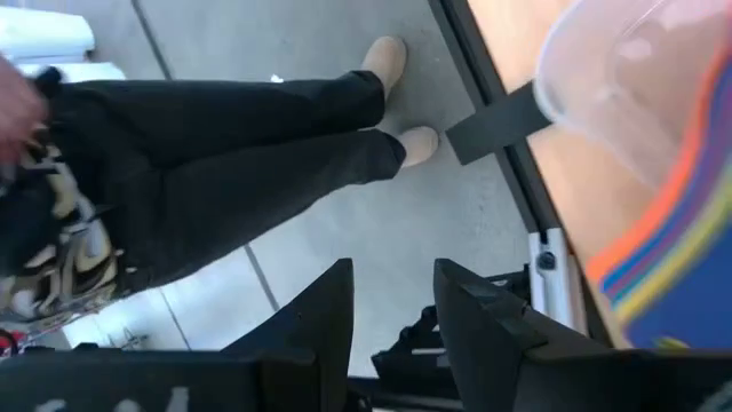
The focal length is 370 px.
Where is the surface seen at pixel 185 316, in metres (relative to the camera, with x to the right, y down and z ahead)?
(-1.416, 0.858, 2.955)

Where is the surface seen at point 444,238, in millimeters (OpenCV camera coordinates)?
(276, 101, 1264)

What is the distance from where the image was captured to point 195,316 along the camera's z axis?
2.842 m

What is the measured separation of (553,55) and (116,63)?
2842mm

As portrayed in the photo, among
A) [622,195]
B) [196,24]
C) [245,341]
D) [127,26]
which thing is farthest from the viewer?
[127,26]

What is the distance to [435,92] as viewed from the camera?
1.093 meters

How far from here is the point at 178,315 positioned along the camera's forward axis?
9.950 ft

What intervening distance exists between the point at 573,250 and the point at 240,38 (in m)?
1.660

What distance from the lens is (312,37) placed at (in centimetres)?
131.2

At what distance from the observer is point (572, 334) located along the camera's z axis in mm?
63

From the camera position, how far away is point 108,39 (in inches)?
90.21

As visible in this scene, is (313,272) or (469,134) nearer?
(469,134)

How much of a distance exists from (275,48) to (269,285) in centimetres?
122.3

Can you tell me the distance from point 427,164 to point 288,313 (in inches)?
46.16

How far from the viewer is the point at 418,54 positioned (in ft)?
3.573

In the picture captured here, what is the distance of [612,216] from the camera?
0.602 feet

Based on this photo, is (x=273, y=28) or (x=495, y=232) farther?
(x=273, y=28)
